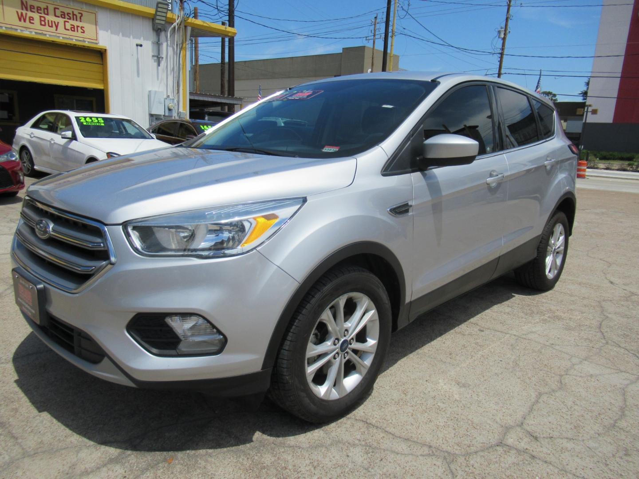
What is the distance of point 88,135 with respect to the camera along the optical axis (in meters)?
9.35

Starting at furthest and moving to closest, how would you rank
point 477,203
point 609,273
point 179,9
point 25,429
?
point 179,9
point 609,273
point 477,203
point 25,429

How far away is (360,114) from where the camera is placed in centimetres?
304

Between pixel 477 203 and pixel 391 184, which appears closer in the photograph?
pixel 391 184

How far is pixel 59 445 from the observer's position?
2.23 meters

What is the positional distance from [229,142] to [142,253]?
4.73ft

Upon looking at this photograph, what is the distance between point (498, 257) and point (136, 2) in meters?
15.3

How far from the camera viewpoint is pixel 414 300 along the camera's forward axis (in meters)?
2.87

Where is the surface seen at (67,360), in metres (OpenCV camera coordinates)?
(-1.12, 0.54, 2.21)

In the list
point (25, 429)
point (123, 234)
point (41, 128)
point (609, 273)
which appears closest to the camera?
point (123, 234)

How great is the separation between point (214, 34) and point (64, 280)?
18.2m

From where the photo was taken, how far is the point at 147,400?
2.62 m

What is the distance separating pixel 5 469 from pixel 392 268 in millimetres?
1956

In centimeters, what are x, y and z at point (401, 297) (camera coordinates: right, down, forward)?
(45, 32, 275)

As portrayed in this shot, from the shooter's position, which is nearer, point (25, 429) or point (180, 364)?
point (180, 364)

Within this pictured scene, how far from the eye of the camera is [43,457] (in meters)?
2.15

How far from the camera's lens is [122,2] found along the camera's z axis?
48.7 feet

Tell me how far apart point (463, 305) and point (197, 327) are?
9.40 feet

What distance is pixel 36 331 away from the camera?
2.37m

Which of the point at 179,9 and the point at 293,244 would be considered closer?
the point at 293,244

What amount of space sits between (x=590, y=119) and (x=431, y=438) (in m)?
51.1

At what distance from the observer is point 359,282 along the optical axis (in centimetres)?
240

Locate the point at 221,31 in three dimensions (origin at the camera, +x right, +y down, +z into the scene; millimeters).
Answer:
(-3589, -7592, 18172)
